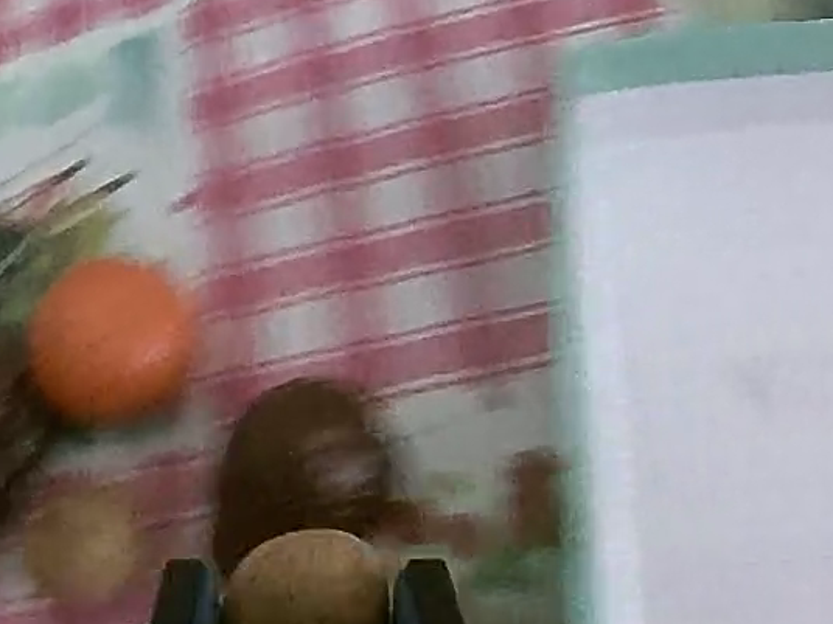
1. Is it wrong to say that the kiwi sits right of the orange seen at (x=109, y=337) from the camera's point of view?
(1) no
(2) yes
1
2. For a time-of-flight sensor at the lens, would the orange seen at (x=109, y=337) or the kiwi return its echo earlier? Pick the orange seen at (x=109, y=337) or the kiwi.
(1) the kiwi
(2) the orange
1
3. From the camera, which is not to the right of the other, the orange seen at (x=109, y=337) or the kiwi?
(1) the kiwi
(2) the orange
2
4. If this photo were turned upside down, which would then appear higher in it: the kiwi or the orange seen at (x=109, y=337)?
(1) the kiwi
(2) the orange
1
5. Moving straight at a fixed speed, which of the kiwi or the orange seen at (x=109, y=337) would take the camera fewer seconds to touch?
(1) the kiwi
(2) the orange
1
